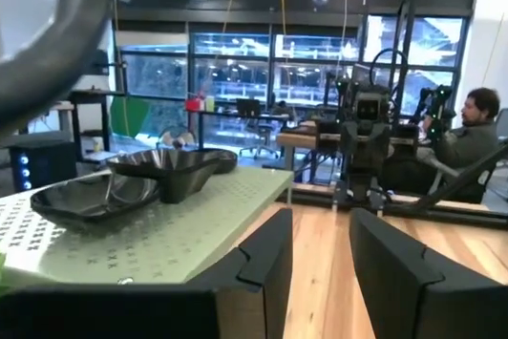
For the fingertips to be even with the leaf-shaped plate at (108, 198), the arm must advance 15.4 centimeters.
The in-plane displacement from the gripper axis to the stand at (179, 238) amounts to 10.0 centimeters to the left and 7.5 centimeters down.
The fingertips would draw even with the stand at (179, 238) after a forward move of 10.9 centimeters.
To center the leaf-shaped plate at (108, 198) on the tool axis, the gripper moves 17.9 centimeters to the left and 6.3 centimeters down.
